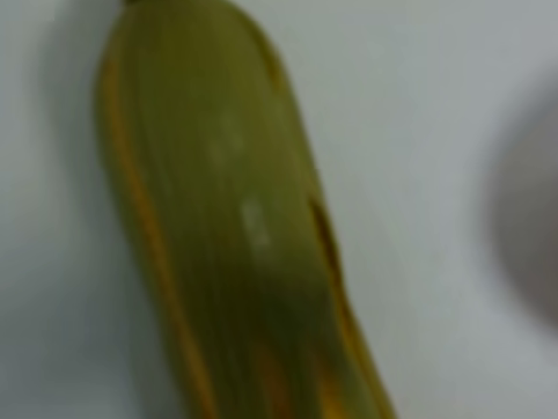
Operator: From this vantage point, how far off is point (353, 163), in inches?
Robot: Depth: 7.3 in.
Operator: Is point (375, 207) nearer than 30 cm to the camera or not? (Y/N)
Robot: Y.
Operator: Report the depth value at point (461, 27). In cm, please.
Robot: It's 18.9 cm away.
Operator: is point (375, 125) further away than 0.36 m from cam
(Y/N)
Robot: N.
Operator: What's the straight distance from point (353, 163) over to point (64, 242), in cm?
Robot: ~7.6 cm
